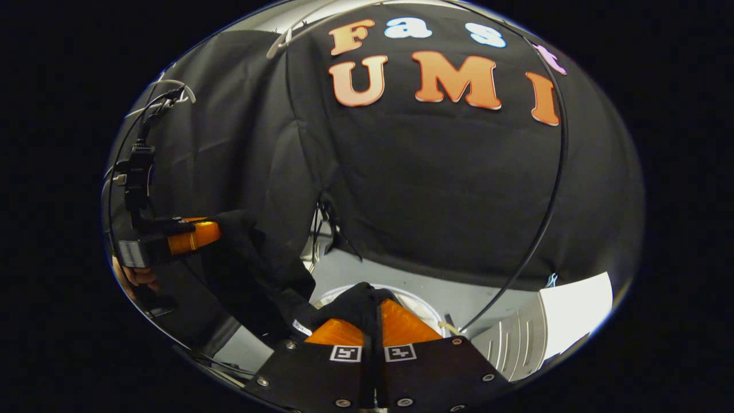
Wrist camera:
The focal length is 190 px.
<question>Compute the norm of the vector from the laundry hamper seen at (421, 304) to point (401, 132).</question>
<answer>78.2 centimeters.</answer>
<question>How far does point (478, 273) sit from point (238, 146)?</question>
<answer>156.4 centimeters.</answer>
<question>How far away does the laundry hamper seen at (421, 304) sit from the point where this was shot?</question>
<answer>50.8 centimeters.</answer>
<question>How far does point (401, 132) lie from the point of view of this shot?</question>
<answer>74.7 centimeters.</answer>
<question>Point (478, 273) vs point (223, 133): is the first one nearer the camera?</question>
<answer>No.</answer>
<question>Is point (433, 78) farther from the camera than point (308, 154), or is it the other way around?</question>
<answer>Point (308, 154).</answer>
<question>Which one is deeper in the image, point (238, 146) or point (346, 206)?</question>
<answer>Point (346, 206).</answer>
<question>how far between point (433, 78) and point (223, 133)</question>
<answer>103.5 centimeters.</answer>
